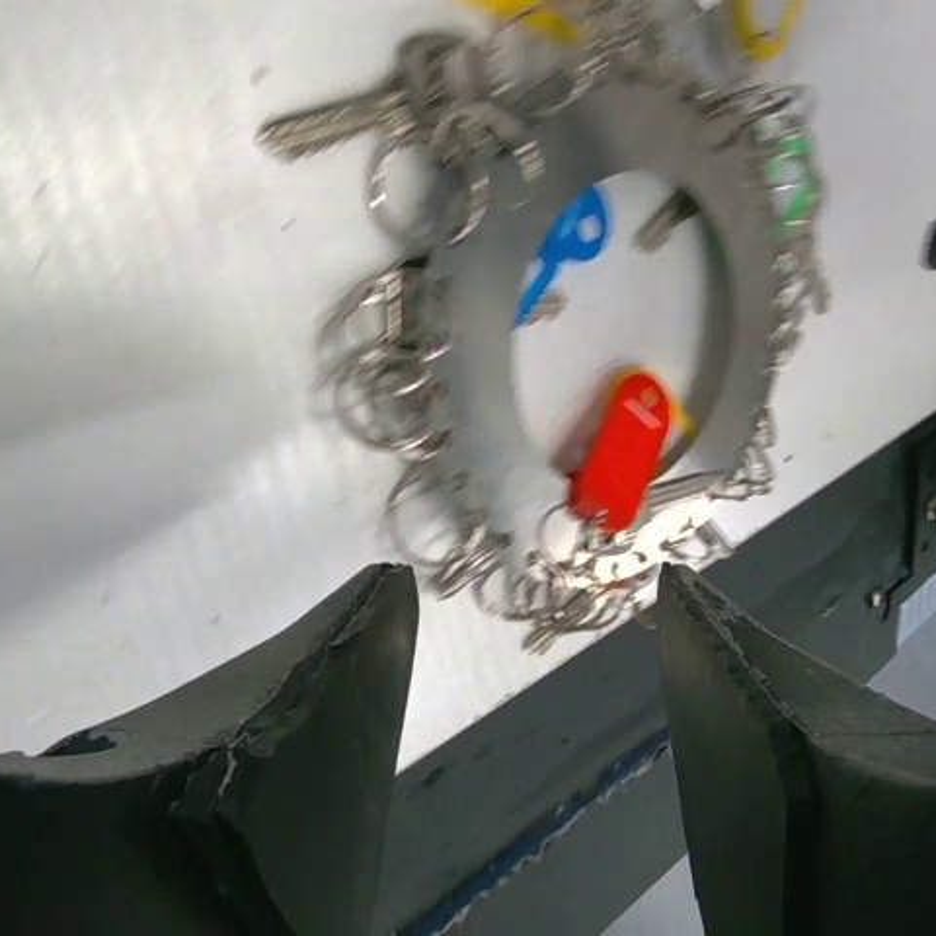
Looking from the camera, on which side of the silver key at (389, 108) would you fail to find the red tag at (613, 476), right or left?
Answer: Left.
Scrolling through this picture from its upper end, which of the red tag at (613, 476) or the silver key at (389, 108) do you come across first?
Answer: The silver key.
If the red tag at (613, 476) were pushed directly away from the centre of the photo, which way would it move in the image, left or right?
Answer: Right.
